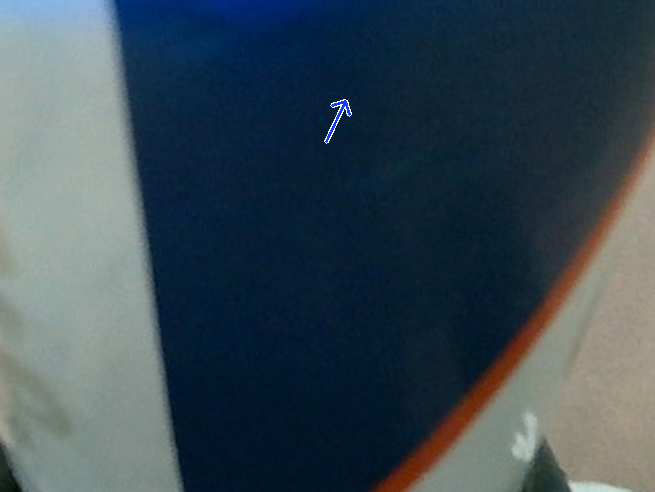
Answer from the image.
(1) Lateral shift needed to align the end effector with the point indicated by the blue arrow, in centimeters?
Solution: It comes to 1.2 centimeters to the right.
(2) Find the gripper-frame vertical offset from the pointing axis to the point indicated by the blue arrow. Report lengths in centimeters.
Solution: Approximately 7.4 centimeters up.
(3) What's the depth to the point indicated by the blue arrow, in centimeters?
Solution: Roughly 8.3 centimeters.
